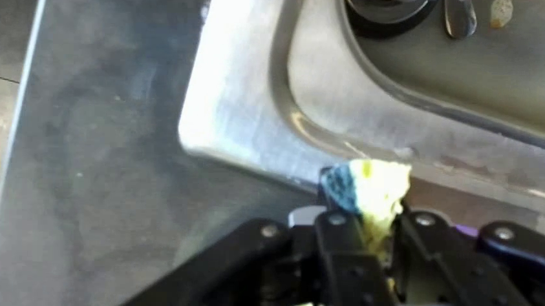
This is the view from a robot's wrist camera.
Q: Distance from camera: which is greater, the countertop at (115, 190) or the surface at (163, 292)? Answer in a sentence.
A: Comparing the countertop at (115, 190) with the surface at (163, 292), the object at greater depth is the countertop at (115, 190).
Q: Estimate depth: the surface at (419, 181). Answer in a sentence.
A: Along the camera's viewing axis, the surface at (419, 181) is 17.9 centimetres out.
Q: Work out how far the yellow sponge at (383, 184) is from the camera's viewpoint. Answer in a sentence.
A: The camera sees the yellow sponge at (383, 184) at a depth of 14.7 centimetres.
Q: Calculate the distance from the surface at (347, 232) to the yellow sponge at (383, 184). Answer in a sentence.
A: The distance separating the surface at (347, 232) and the yellow sponge at (383, 184) is roughly 3.1 centimetres.
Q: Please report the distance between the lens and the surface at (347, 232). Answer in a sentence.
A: From where the picture was taken, the surface at (347, 232) is about 12.2 centimetres away.
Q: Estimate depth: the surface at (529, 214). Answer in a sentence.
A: Along the camera's viewing axis, the surface at (529, 214) is 19.3 centimetres out.
